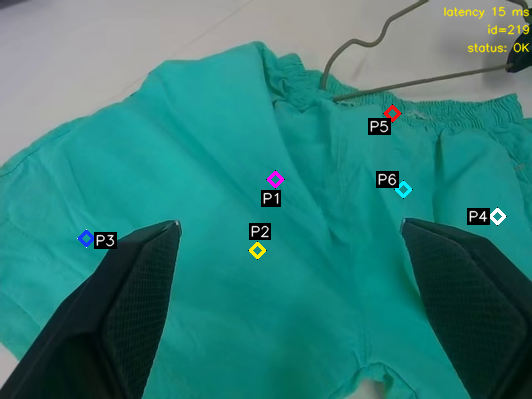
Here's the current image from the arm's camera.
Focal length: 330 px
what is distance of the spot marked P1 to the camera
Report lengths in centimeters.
It's roughly 22 cm from the lens.
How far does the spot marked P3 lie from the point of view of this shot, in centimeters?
21 cm.
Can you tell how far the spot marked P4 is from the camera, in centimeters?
It's roughly 21 cm from the lens.
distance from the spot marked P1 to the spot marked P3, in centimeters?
Close to 13 cm.
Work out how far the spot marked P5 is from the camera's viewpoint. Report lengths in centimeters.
It's 29 cm away.
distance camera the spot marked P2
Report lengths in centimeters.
It's 19 cm away.
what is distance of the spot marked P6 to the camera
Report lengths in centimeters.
Its depth is about 23 cm.
